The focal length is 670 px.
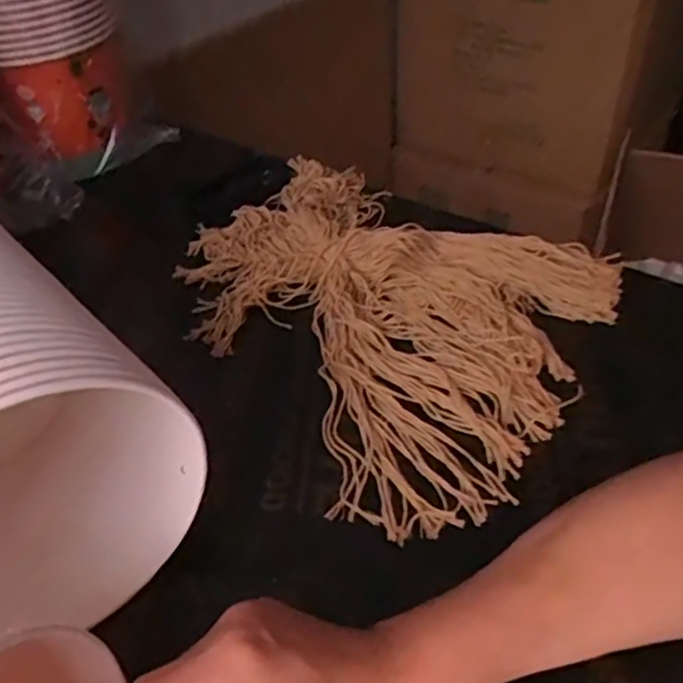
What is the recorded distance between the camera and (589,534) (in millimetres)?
315

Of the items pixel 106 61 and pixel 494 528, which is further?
pixel 106 61

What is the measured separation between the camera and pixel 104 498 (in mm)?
364

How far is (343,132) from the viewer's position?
1.576 meters

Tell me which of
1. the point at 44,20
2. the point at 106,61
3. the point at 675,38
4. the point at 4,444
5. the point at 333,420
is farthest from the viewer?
the point at 675,38

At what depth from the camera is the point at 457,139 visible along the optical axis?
1382 mm

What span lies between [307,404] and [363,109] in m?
1.155

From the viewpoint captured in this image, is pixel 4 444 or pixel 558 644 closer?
pixel 558 644

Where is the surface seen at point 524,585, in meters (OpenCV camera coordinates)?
(0.084, 0.112, 0.305)

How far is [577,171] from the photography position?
1.244 m

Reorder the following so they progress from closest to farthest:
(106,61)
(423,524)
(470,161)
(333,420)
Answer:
1. (423,524)
2. (333,420)
3. (106,61)
4. (470,161)

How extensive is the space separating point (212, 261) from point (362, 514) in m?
0.283

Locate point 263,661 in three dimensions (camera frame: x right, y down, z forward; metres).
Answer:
(-0.031, 0.127, 0.264)

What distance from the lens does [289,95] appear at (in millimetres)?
1560

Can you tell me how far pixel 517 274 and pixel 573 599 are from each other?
295 mm

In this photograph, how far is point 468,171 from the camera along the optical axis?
144.8cm

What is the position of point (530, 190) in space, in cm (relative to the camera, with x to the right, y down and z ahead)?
(39.3, -31.4, 138.4)

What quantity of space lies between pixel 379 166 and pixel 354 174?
99.4 cm

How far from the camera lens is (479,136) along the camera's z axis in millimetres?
1335

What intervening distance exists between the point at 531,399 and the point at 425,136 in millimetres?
1096

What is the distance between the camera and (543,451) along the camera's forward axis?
0.427 m

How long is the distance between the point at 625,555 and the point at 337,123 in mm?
1408

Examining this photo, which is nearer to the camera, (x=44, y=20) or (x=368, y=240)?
(x=368, y=240)
